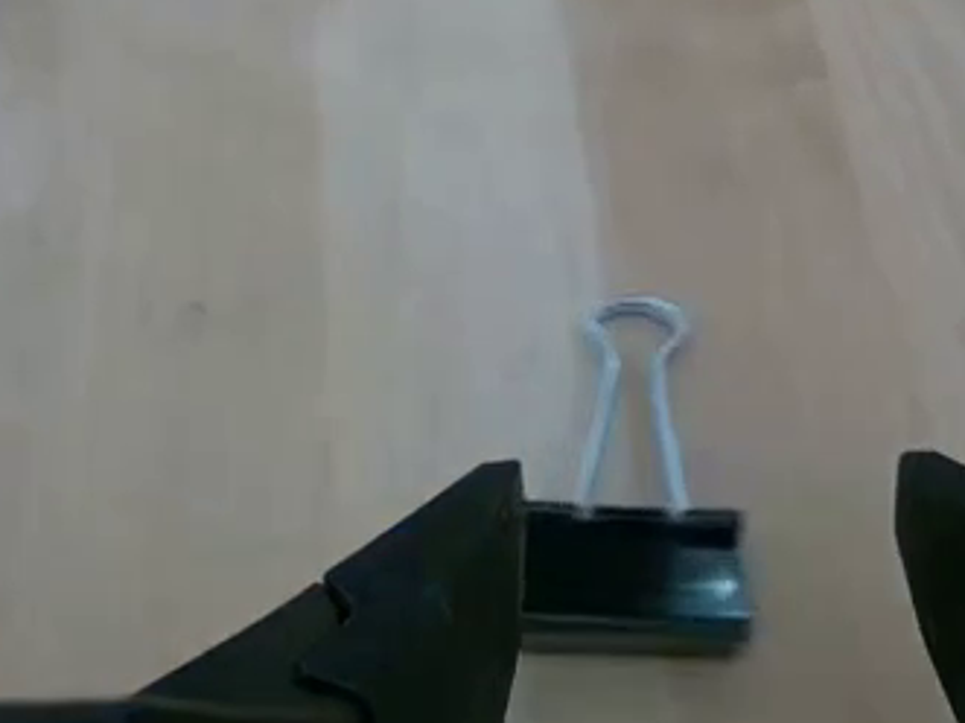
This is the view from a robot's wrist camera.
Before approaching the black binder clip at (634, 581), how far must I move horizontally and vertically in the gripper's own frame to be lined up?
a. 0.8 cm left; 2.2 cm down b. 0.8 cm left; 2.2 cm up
a
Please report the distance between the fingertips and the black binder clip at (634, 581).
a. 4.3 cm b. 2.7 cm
b
